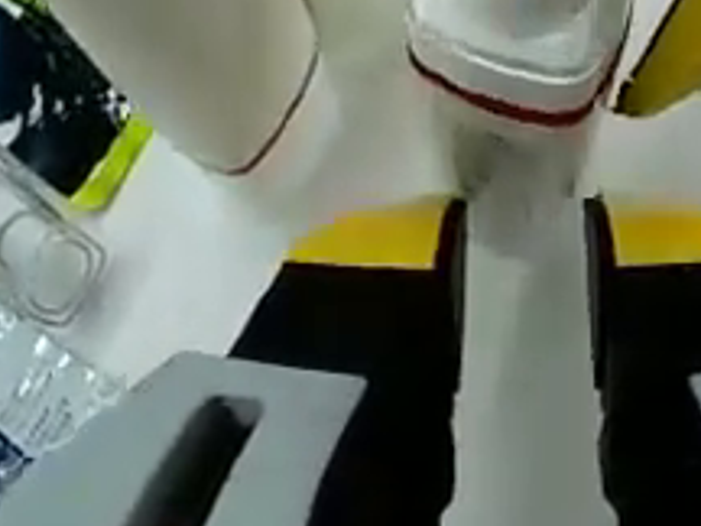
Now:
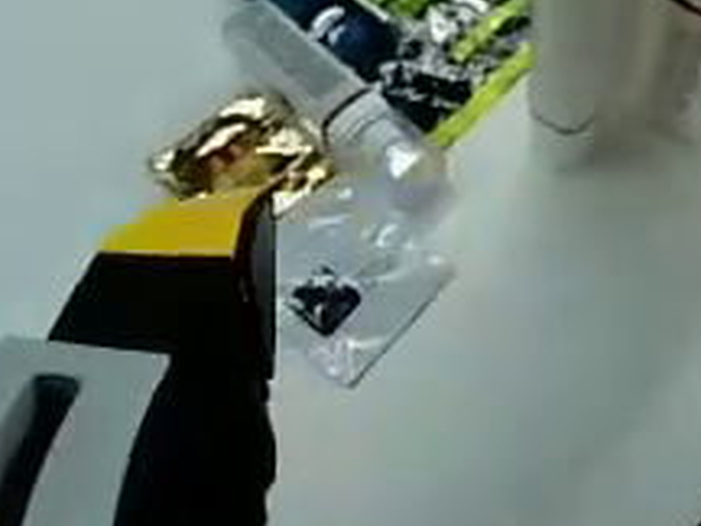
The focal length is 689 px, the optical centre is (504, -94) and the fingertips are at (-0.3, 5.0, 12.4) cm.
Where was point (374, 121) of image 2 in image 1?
out of view
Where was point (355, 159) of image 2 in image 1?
out of view
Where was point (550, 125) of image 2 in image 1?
[215, 168]
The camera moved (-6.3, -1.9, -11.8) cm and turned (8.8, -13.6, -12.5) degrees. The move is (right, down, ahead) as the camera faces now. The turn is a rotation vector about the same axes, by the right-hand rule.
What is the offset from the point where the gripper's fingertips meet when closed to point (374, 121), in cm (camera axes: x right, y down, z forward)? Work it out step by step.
Same point in image 1: out of view, so can't triangulate
Estimated depth ~ 25.9 cm
Right of the camera ~ -5.1 cm
Down from the camera ~ 8.5 cm
From the fingertips = (right, down, depth) - fingertips = (-5.1, 8.5, 25.9) - (-0.3, 5.0, 12.4) = (-4.8, 3.5, 13.5) cm
Between the fingers? no
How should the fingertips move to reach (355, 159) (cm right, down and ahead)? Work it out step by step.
Same point in image 1: out of view, so can't triangulate
Estimated depth ~ 25.4 cm
Right of the camera ~ -5.9 cm
Down from the camera ~ 10.0 cm
From the fingertips = (right, down, depth) - fingertips = (-5.9, 10.0, 25.4) - (-0.3, 5.0, 12.4) = (-5.6, 5.0, 13.0) cm
Between the fingers? no
